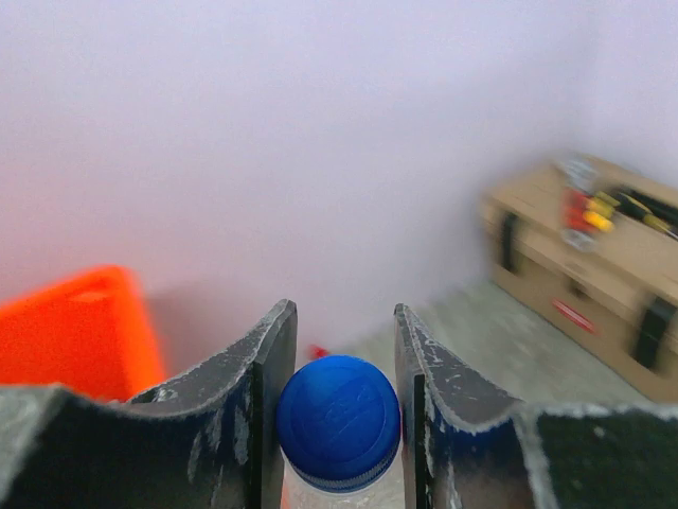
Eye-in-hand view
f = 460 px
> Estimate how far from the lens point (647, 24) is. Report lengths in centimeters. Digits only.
65.1
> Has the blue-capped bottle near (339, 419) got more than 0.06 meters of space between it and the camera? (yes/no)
yes
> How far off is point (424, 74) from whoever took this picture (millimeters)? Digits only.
657
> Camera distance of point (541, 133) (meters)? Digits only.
0.807
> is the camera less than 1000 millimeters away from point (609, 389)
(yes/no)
yes
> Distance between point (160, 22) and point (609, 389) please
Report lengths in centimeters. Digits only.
77.1
